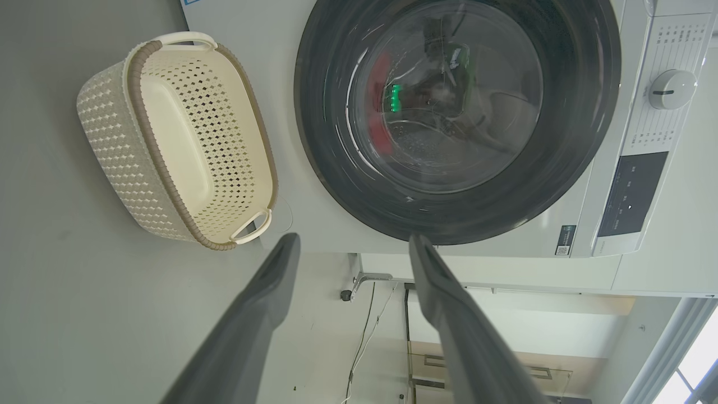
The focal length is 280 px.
(1) is the door at [572, 113] closer than 0.2 m to the camera
(Y/N)
Solution: N
(2) is the surface at [159, 127] closer than 0.2 m to the camera
(Y/N)
Solution: N
(3) is the surface at [612, 171] closer than 0.16 m to the camera
(Y/N)
Solution: N
(4) is the surface at [73, 263] closer than 0.2 m to the camera
(Y/N)
Solution: N
(5) is the surface at [330, 270] closer than 3 m to the camera
(Y/N)
Solution: Y
(6) is the surface at [599, 33] closer than 0.2 m to the camera
(Y/N)
Solution: N
(7) Which is farther out, the surface at [630, 360] or the surface at [634, 203]? Reply in plain English.
Solution: The surface at [630, 360].
